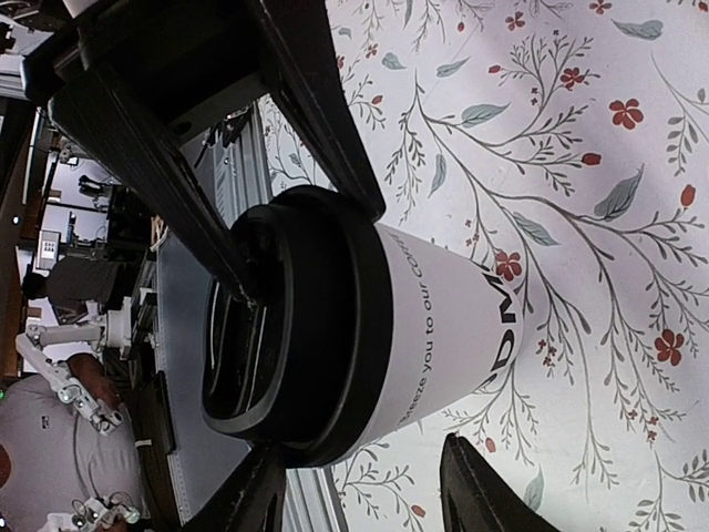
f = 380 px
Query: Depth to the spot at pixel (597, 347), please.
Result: 138 millimetres
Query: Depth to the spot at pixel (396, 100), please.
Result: 252 millimetres
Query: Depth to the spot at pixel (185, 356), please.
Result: 549 millimetres
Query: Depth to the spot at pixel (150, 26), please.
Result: 77 millimetres
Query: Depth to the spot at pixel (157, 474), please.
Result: 756 millimetres
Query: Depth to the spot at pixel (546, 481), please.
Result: 143 millimetres
